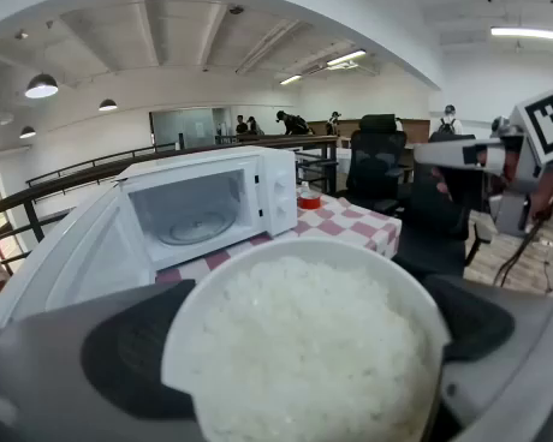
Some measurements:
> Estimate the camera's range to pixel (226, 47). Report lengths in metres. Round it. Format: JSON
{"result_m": 3.3}
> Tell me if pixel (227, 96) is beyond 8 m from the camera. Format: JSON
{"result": false}
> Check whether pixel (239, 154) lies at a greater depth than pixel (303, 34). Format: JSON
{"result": false}
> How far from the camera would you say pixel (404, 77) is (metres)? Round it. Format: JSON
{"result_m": 2.9}
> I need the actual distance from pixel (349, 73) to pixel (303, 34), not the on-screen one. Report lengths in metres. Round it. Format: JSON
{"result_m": 2.2}
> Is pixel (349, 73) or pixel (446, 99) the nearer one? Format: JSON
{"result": "pixel (446, 99)"}
